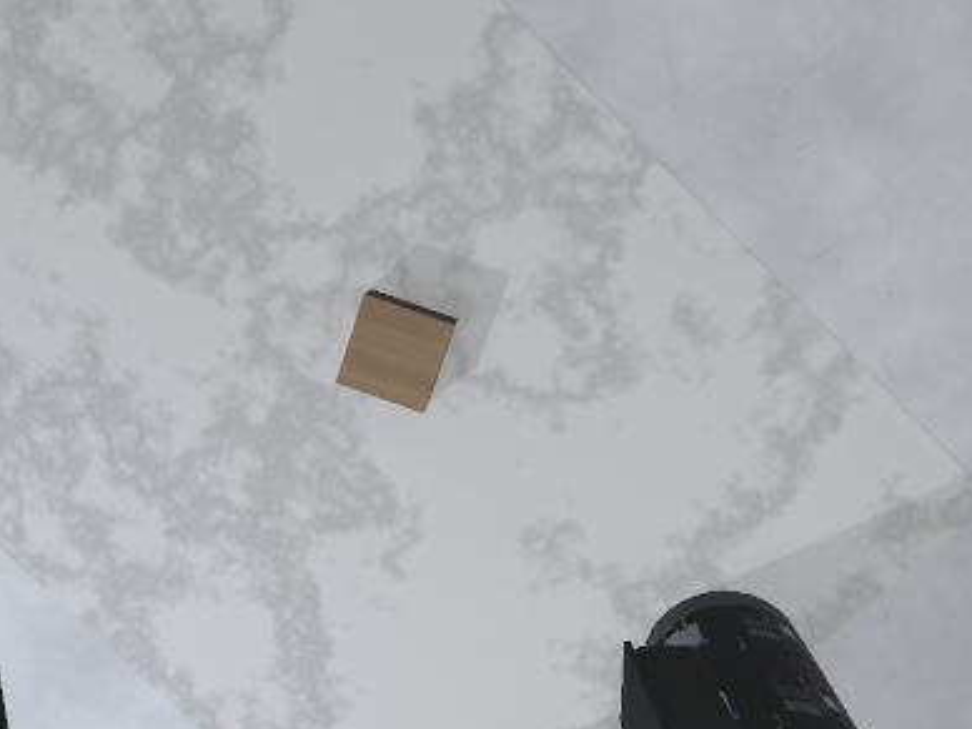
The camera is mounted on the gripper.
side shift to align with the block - 1.5 centimetres right
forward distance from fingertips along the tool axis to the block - 28.3 centimetres
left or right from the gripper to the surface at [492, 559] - right
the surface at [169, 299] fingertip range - 32.7 centimetres
